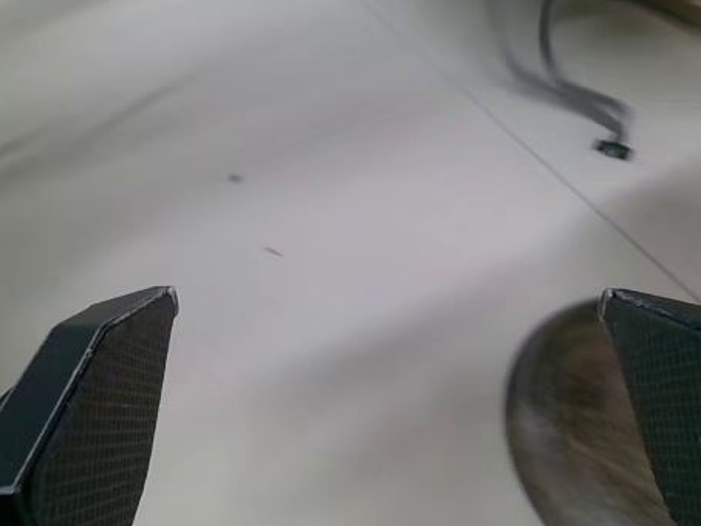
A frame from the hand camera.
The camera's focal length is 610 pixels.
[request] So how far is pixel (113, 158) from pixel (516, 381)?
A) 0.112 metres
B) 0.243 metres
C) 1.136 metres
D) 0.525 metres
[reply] B
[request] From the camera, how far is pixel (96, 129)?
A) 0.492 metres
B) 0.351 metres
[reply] B
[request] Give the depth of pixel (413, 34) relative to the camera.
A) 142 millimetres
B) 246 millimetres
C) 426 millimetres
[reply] C
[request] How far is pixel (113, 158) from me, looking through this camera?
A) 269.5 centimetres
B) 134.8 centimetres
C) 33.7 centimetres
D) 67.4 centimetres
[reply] C
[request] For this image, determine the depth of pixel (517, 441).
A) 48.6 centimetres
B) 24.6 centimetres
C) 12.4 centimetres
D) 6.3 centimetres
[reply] B
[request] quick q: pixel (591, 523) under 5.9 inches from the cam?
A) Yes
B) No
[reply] B
